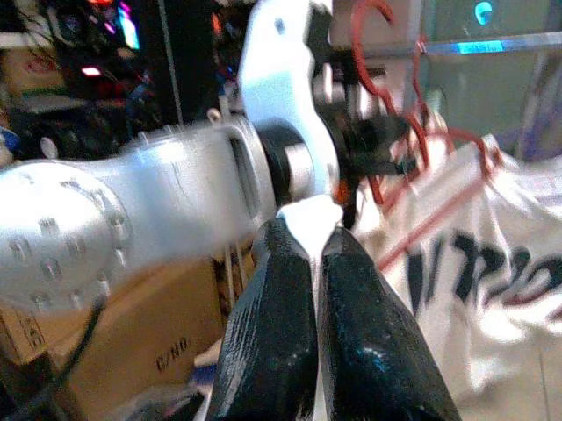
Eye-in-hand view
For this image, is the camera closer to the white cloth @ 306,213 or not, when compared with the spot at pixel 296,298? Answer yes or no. no
